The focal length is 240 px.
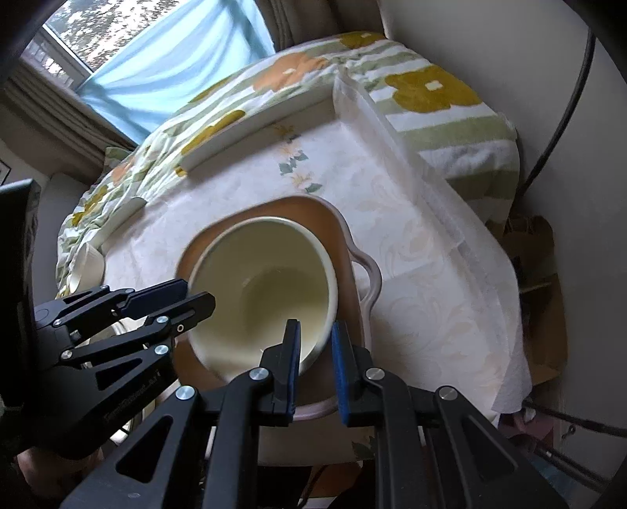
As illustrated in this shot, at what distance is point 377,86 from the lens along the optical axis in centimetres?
53.3

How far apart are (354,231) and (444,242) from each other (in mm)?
80

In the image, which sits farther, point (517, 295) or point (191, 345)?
point (191, 345)

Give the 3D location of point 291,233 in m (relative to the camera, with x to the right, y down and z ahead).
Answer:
(-0.014, -0.023, 0.157)

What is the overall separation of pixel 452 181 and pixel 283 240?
0.449 m

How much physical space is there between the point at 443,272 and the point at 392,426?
0.151m

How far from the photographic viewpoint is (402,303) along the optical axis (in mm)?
178

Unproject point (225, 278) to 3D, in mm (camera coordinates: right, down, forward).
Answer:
(-68, 9, 176)

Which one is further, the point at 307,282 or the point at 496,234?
the point at 496,234

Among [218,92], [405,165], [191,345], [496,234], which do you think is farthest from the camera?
[218,92]

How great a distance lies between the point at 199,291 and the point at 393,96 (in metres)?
0.651

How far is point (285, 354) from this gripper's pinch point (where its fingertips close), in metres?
0.040

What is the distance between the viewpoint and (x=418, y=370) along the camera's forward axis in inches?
6.18

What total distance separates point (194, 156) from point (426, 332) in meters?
0.367

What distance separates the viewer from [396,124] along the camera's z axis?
471 millimetres

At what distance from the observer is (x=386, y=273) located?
0.190m

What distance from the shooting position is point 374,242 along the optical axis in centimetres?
20.2

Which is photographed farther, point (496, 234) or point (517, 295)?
point (496, 234)

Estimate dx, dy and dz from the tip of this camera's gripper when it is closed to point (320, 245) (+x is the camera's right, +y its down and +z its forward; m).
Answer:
(0.003, -0.050, 0.016)

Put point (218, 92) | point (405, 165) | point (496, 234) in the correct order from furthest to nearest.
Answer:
point (218, 92) → point (496, 234) → point (405, 165)

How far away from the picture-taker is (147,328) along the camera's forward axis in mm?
100

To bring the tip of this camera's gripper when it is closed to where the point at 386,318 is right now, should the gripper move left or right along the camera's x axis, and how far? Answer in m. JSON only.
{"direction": "right", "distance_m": 0.055}

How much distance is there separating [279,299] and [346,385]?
0.356 ft

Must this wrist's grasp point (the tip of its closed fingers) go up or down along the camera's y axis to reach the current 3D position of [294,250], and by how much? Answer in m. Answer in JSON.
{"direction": "up", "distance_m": 0.048}

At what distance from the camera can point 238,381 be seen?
0.239 ft

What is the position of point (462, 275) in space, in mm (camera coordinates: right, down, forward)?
(116, 6, 163)

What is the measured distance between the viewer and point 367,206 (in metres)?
0.215
